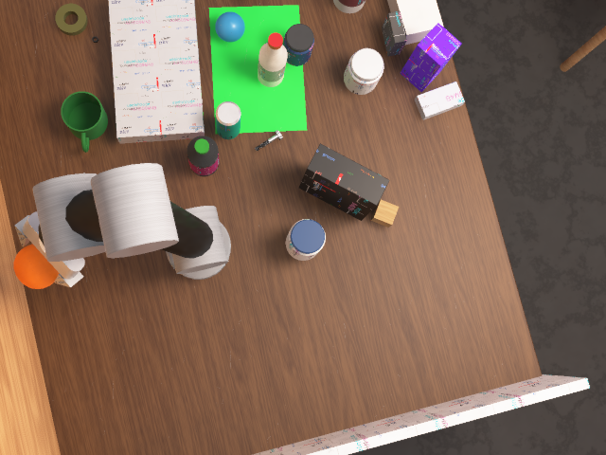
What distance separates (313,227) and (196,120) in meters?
0.355

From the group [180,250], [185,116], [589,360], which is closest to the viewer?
[180,250]

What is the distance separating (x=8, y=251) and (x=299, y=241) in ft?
1.992

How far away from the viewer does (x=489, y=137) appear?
269.7 cm

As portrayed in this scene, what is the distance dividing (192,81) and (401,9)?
494 mm

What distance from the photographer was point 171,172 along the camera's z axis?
1984mm

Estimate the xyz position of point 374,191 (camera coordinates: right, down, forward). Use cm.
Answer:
(14.3, -7.1, 179.2)

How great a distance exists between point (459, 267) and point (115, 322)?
0.769 m

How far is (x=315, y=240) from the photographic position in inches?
73.14

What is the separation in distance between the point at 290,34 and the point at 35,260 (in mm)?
740

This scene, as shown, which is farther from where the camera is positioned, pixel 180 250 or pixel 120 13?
pixel 120 13

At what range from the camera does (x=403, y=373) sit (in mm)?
1966

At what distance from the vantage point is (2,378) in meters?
1.566

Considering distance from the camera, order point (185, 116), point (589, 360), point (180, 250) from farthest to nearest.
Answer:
point (589, 360), point (185, 116), point (180, 250)

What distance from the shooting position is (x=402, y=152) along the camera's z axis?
2.033 meters

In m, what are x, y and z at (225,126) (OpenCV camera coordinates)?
(-0.163, -0.213, 1.883)

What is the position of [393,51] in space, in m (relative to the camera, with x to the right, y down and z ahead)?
(0.206, -0.400, 2.031)

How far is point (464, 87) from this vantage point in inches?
106.78

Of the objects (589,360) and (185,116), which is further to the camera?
(589,360)

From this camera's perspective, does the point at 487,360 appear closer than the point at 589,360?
Yes

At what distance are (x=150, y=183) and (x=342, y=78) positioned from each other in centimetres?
85.8

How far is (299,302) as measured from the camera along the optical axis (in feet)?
6.458

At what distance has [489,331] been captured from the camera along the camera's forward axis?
1994 millimetres
